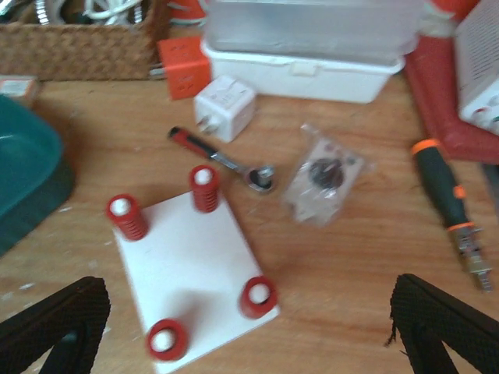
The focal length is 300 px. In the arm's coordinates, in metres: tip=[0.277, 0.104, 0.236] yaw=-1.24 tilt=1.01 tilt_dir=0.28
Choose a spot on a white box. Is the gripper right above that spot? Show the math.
White box: pixel (281, 75)
Spot straight below the gripper: (231, 339)
Error right in the image: about 0.056 m
Error up in the image: about 0.320 m
Image right, in the arm's axes = (cos(yaw), sin(yaw)) = (cos(-1.24), sin(-1.24)) = (0.325, -0.946)
Image up, in the arm's axes = (-sin(yaw), cos(yaw)) = (0.946, 0.325)
Move = error right * image right + error up * image up = 0.056 * (0.325, -0.946) + 0.320 * (0.946, 0.325) = (0.321, 0.051) m
New position = tip + move = (0.277, 0.104) + (0.321, 0.051) = (0.598, 0.155) m
Distance to move = sqrt(0.321^2 + 0.051^2) = 0.325 m
Lined up (within 0.02 m)? 0.325 >= 0.02, so no
